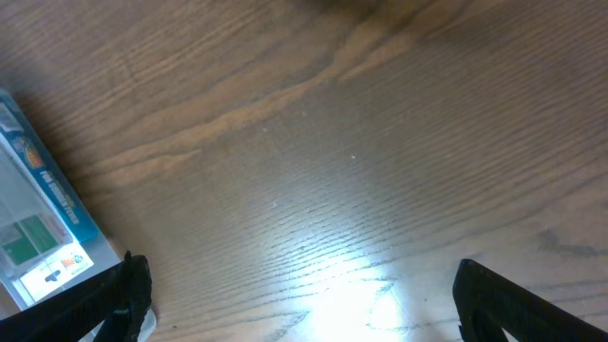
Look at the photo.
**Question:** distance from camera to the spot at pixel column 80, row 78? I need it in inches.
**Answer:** 11.5 inches.

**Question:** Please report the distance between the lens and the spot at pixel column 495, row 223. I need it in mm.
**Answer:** 255 millimeters.

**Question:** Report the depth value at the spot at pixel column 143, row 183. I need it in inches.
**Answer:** 11.8 inches.

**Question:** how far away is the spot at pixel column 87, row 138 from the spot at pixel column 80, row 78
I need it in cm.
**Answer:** 5.7 centimeters.

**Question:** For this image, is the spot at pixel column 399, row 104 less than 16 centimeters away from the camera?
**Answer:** No.

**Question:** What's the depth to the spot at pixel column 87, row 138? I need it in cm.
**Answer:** 30.1 centimeters.

